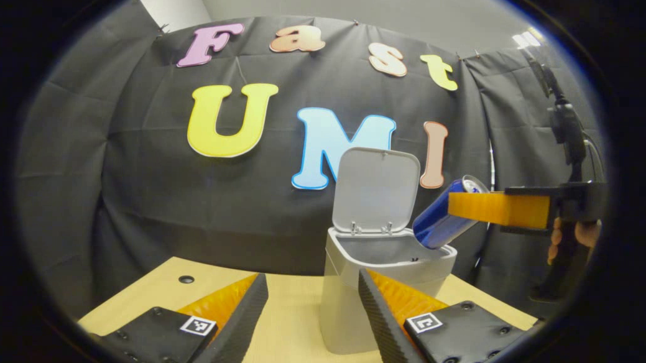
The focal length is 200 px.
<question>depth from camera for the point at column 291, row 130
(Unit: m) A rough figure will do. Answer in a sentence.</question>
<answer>I'd estimate 0.66 meters.</answer>
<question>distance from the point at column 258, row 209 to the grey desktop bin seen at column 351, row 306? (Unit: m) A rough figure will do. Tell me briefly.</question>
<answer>0.50 meters or so.</answer>
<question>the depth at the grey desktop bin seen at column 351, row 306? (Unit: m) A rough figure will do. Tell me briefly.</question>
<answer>Around 0.24 meters.</answer>
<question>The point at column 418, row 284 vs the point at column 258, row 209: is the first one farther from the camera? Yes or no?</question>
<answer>No.</answer>
